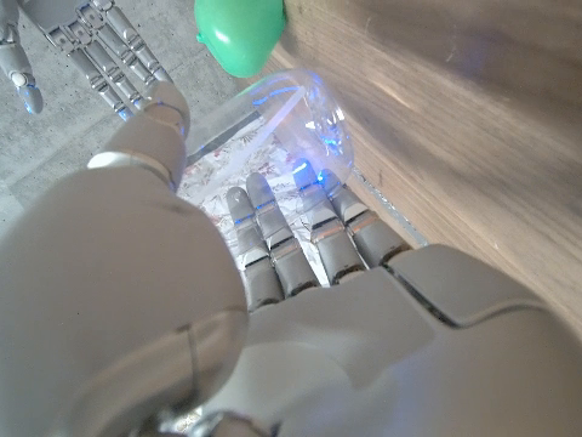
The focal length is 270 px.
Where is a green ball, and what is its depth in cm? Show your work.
Pixel: (240, 29)
Edge pixels: (198, 38), (278, 38)
Apparent size = 278 - 198 = 80 px
Actual size: about 7.0 cm
Distance from the camera = focal length * actual size / apparent size = 270 * 7.0 / 80 = 23.6 cm
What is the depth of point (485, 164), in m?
0.134
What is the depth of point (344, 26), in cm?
17.4
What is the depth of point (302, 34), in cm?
23.7
